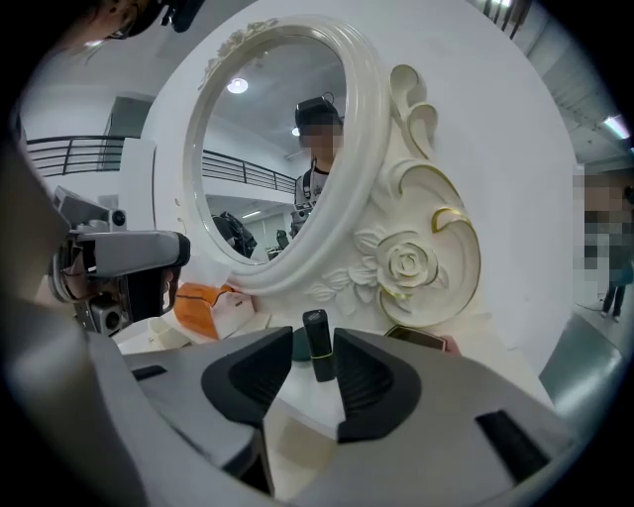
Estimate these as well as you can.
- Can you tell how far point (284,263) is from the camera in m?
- The depth of point (284,263) is 0.194 m.
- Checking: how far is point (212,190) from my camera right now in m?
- The camera is separated from point (212,190) by 3.216 m.
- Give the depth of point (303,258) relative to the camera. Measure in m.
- Relative to the camera, point (303,258) sits at a depth of 0.180 m.
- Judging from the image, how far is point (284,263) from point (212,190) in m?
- Going straight from point (284,263) to point (212,190) covers 4.304 m.
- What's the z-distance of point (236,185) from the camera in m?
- The image puts point (236,185) at a depth of 3.666 m.
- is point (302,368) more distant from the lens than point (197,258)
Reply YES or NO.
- NO
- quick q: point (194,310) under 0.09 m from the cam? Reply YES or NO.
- NO
